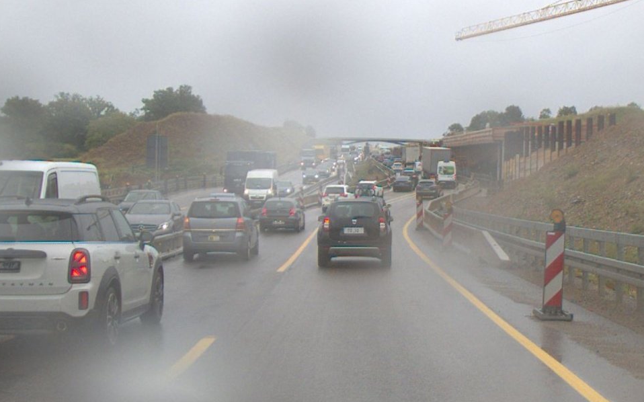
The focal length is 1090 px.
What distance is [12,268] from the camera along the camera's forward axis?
10609mm

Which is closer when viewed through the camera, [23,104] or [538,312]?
[23,104]

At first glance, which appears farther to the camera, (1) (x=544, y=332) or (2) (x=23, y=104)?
(1) (x=544, y=332)

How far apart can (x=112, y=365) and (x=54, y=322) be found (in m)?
0.68

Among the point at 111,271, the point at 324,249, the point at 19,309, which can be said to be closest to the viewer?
the point at 19,309

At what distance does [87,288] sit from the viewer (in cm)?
1079

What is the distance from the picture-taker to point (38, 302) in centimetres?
1058

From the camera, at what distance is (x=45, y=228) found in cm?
1072

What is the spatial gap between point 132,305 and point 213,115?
1525 cm

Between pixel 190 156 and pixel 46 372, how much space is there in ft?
57.7

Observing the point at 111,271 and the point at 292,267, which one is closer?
the point at 111,271

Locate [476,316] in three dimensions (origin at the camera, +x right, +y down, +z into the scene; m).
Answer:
(2.20, 1.56, 15.35)

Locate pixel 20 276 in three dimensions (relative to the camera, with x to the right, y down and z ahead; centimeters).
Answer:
(-290, 70, 1057)

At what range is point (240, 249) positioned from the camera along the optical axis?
27.8 meters

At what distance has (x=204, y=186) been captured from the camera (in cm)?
2759

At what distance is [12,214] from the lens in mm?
10779

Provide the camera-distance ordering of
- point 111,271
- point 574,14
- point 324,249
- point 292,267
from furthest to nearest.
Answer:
point 292,267
point 324,249
point 574,14
point 111,271

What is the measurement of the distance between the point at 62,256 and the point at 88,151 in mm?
1014

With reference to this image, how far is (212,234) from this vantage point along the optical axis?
27652 millimetres

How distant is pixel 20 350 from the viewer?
10.6m

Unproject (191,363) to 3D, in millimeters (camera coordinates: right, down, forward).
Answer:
(-1289, 1536, 10829)

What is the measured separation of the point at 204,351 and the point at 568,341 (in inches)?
232

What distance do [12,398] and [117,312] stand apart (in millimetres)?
1250
